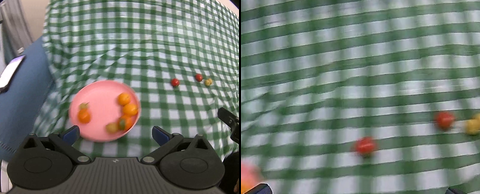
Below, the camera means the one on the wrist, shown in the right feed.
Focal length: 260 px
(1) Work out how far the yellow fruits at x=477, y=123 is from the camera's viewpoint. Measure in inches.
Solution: 16.4 in.
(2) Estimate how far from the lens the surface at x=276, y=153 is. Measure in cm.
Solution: 45.2 cm.
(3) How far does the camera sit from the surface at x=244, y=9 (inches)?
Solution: 24.1 in.
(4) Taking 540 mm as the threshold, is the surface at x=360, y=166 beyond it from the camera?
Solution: No.
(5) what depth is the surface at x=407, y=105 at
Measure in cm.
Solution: 51.2 cm.
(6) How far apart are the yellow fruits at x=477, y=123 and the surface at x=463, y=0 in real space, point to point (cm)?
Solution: 34.2 cm.
